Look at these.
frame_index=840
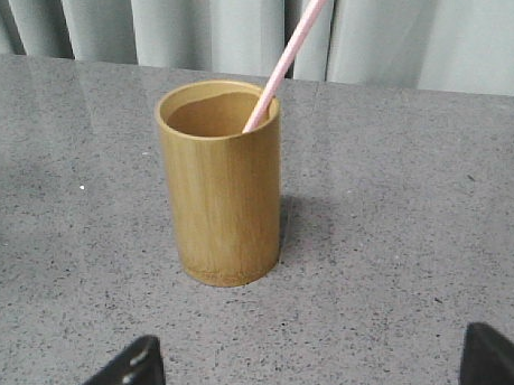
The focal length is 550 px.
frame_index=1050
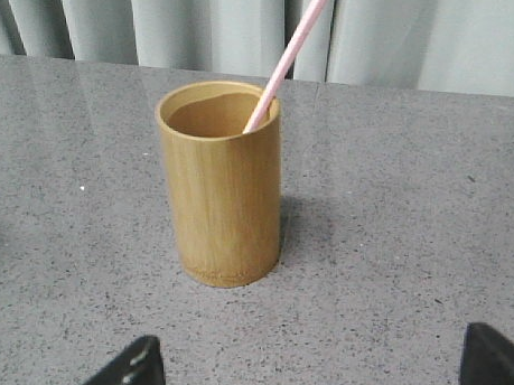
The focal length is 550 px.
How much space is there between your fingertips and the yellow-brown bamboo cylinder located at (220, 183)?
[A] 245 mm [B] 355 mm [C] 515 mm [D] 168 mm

[A]

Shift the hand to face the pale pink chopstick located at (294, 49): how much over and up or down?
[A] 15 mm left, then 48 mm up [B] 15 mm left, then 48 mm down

[A]

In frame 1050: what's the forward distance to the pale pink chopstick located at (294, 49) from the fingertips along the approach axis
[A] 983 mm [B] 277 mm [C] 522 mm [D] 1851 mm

[B]

